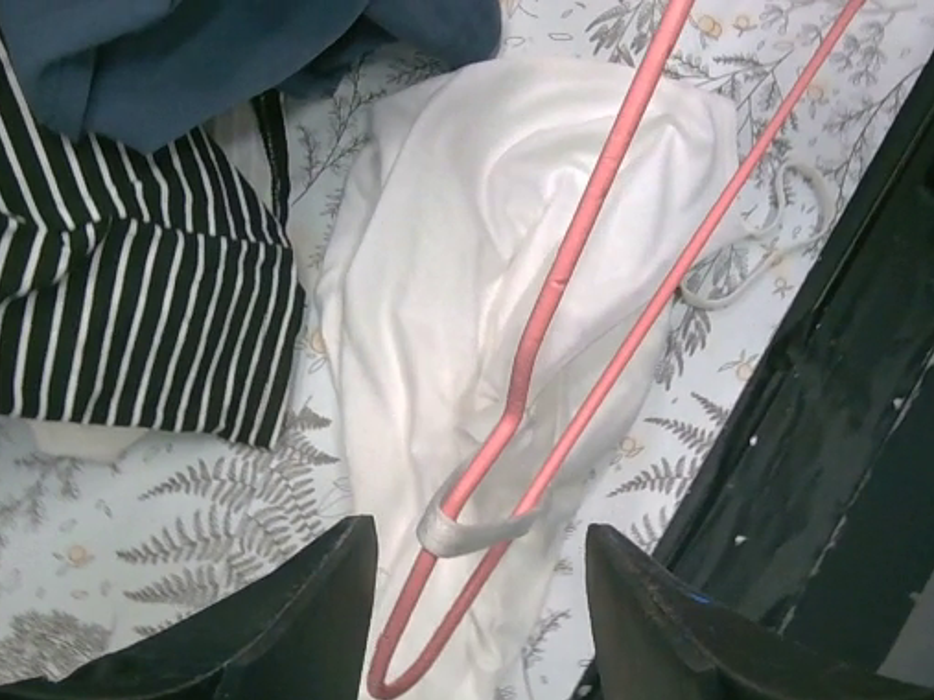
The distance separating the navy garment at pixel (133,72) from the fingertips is 22.9cm.
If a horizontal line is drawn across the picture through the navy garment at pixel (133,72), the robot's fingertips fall below it.
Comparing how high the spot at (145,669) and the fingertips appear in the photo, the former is lower.
